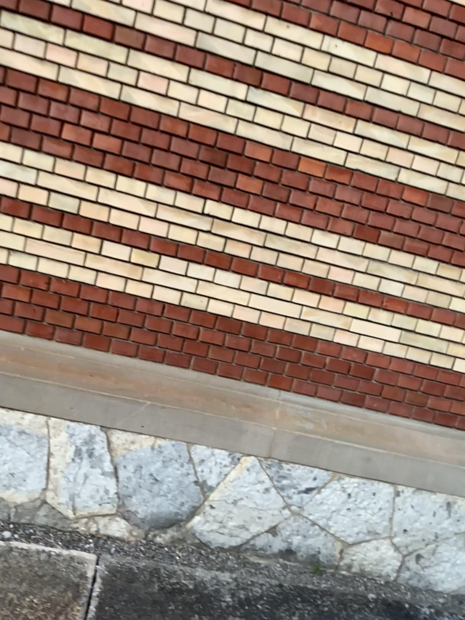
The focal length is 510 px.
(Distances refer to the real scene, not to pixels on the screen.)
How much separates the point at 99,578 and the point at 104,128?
6.12 ft

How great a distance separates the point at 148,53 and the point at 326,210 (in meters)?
1.01

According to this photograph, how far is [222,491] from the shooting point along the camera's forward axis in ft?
7.87

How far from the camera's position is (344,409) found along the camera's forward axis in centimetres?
249

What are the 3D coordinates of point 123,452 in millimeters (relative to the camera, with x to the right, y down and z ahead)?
(-491, 679, 2316)

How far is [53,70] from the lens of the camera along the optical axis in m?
2.07

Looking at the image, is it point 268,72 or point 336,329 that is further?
point 336,329

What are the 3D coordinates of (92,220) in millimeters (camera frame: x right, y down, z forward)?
(-604, -358, 2205)

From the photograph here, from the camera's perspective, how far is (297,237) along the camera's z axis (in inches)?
91.0

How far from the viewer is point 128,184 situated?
2.19 metres

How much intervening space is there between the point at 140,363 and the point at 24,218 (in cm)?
81

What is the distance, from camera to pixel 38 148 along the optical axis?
2129 millimetres

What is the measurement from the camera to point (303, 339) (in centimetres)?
242

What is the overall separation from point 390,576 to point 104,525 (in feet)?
4.77

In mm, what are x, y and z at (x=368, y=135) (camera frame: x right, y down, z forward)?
(601, -739, 2250)

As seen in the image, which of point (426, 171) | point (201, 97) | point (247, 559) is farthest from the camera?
point (247, 559)

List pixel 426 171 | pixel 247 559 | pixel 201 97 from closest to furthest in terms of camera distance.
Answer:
pixel 201 97
pixel 426 171
pixel 247 559

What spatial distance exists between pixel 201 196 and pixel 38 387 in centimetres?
110

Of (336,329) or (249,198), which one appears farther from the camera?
(336,329)

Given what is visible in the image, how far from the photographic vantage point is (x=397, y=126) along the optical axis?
225 cm

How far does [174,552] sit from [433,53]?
251cm

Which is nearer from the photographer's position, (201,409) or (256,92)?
(256,92)

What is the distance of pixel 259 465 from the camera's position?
240cm
